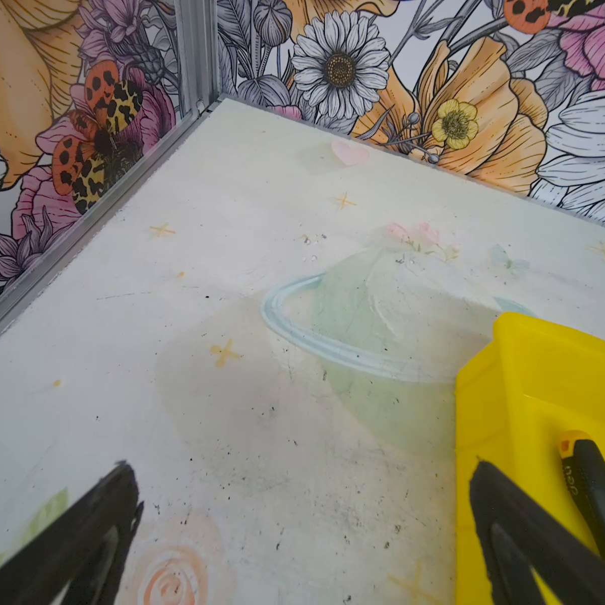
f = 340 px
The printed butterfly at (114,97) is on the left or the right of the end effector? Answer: left
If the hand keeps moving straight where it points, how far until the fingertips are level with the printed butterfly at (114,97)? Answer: approx. 0.359 m
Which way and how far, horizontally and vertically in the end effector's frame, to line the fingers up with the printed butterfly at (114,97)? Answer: left: 0.204 m, up: 0.099 m
